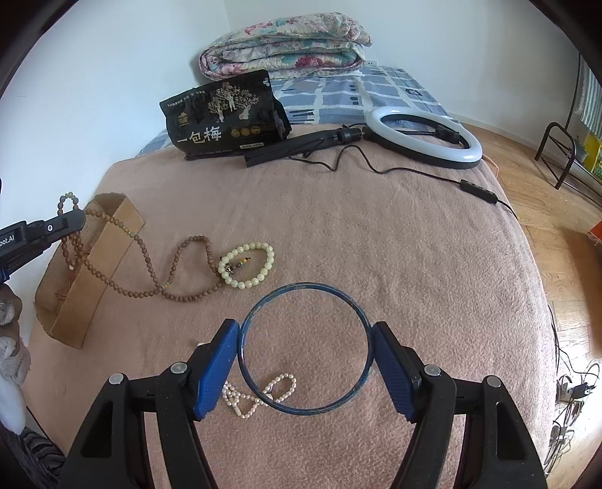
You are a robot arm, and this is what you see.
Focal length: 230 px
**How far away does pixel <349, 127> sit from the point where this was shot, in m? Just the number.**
0.394

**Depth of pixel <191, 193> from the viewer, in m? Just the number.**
0.347

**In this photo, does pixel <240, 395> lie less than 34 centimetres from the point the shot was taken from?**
Yes.

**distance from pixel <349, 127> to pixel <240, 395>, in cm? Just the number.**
46.3

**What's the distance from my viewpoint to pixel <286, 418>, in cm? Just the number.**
16.4

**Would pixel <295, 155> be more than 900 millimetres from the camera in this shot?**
No.

